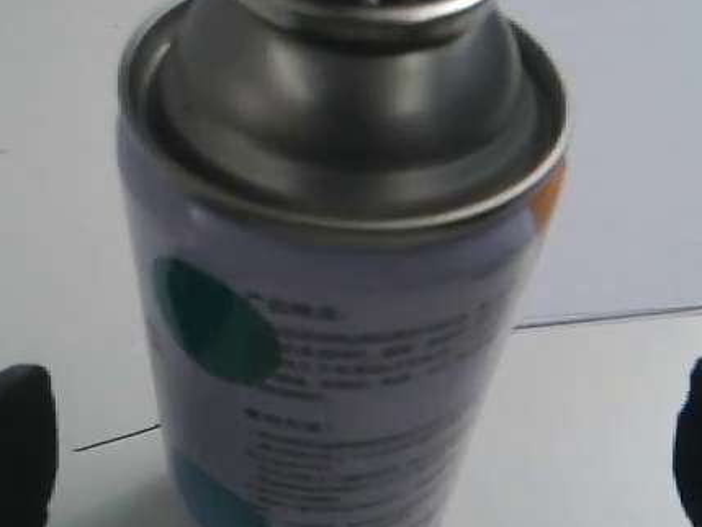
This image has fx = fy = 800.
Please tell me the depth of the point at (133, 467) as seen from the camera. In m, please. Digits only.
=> 0.204
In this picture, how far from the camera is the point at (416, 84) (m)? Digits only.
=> 0.088
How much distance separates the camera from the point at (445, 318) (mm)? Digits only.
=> 98
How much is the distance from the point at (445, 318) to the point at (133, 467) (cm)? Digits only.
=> 13.2
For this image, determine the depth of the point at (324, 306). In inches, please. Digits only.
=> 3.6
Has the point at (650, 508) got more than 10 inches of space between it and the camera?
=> No.
